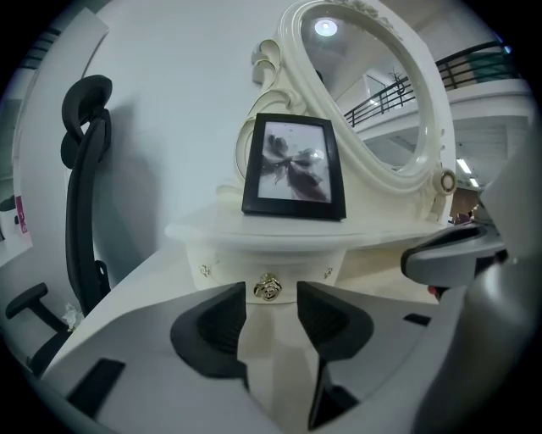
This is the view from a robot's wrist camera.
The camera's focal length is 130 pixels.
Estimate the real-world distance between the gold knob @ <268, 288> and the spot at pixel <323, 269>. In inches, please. 2
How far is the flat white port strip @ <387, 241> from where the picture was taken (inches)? not found
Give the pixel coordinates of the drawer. <228, 272>
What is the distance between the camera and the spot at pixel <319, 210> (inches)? 5
